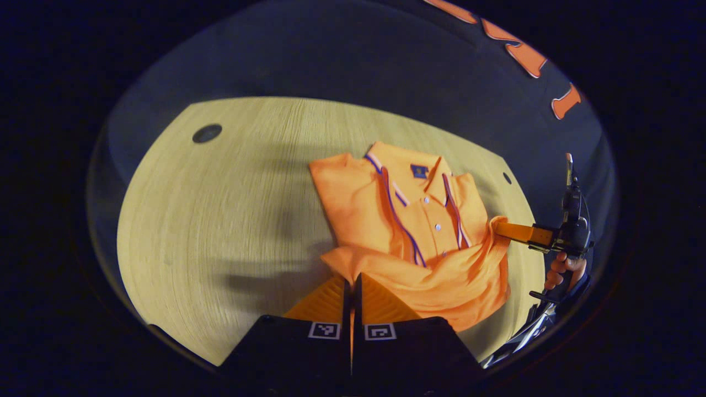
Estimate the real-world distance between the spot at pixel <217, 239> and the spot at pixel <299, 298>.
Approximately 11.4 cm.
The spot at pixel <343, 212> or the spot at pixel <299, 298>, which one's closer?
It's the spot at pixel <299, 298>.
camera to the spot at pixel <288, 101> distance pls
The depth is 30.2 cm.
So how far away from us is the spot at pixel <221, 299> in this picture?
About 11.7 cm from the camera.
Which has the larger distance to the camera, the spot at pixel <217, 239> or the spot at pixel <444, 219>?
Looks like the spot at pixel <444, 219>.
From this vantage point, how far off is the spot at pixel <408, 295>?
Estimated at 16.8 cm.
Can you estimate how far the spot at pixel <444, 219> is from the spot at pixel <408, 295>?
Roughly 14.7 cm.
Estimate the distance that separates the spot at pixel <343, 212> and the spot at pixel <221, 299>.
My estimate is 18.4 cm.
